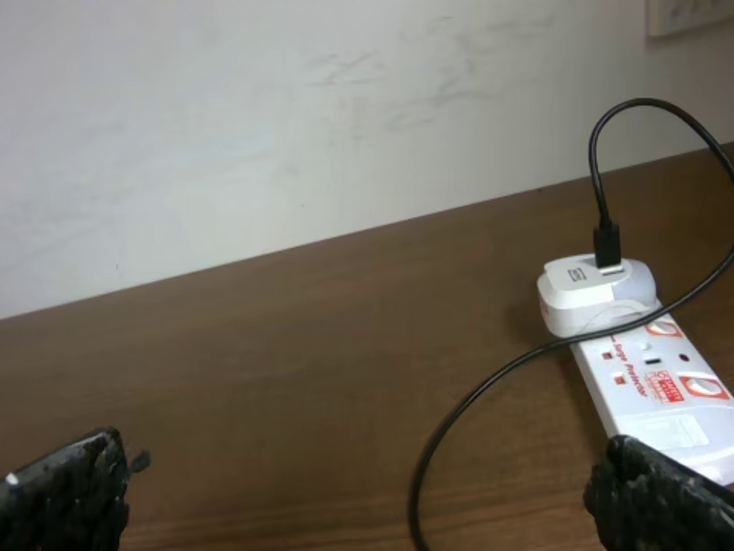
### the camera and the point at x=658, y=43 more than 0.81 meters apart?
no

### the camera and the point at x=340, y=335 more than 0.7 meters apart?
no

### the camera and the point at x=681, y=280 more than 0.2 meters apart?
yes

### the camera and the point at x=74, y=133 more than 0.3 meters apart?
yes

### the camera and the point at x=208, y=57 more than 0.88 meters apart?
no

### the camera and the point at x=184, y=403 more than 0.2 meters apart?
yes

